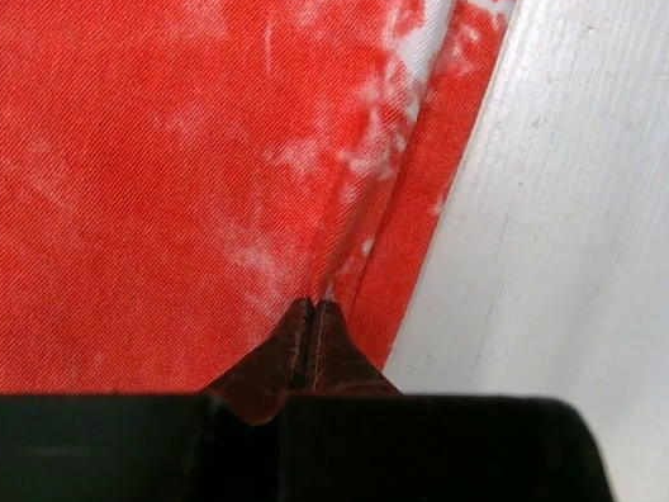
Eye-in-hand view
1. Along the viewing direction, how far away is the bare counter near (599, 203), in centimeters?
15.1
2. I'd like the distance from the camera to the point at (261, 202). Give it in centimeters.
14.4
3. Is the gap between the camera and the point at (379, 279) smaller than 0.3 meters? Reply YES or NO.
YES.
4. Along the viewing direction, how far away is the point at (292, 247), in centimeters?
14.7
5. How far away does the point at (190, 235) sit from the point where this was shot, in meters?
0.145
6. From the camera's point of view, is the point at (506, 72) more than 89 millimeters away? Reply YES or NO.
YES.
